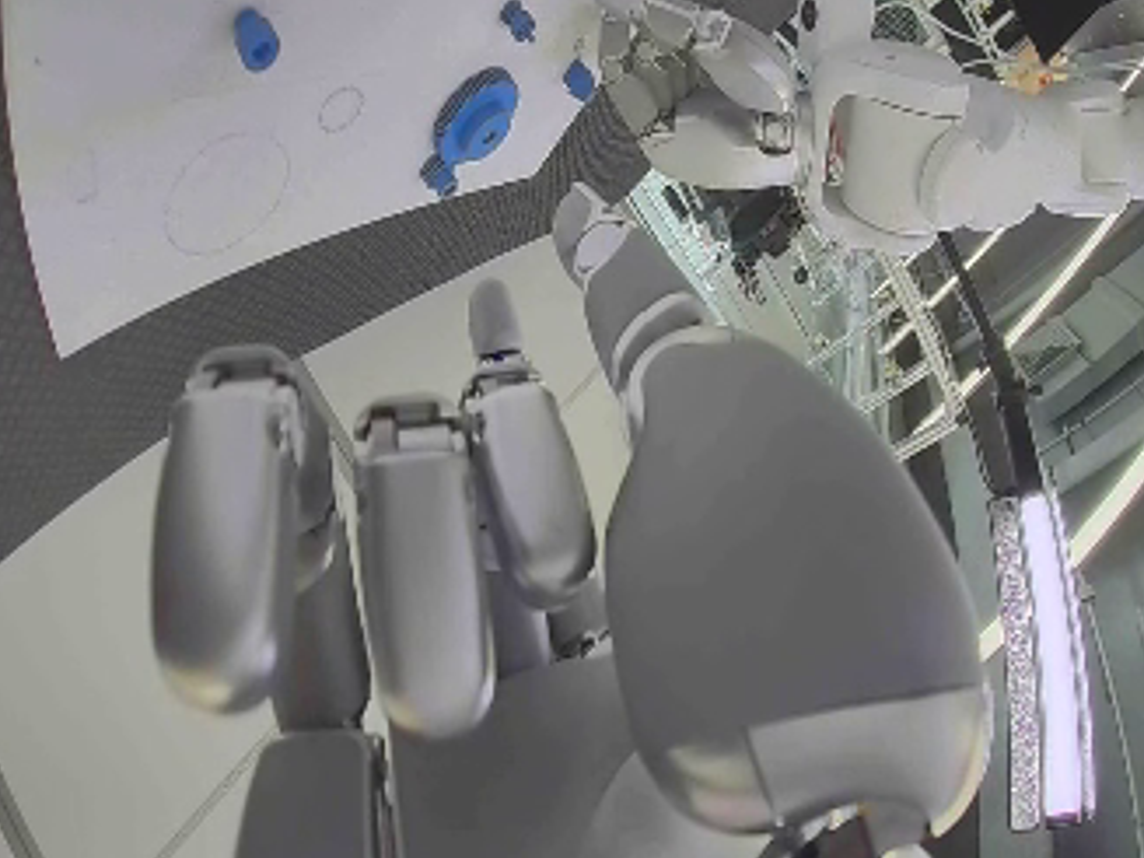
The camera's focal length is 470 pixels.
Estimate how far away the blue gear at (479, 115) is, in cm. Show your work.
Physical size ~ 7.8 cm
Edges: (422, 178), (512, 81)
Size in pixels = sqrt((512 - 422)**2 + (178 - 81)**2) = 132 px
Depth = focal length * physical size / size in pixels = 470 * 7.8 / 132 = 27.8 cm
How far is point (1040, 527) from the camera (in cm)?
48.8
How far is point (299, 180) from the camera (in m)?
0.200
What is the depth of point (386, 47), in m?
0.183
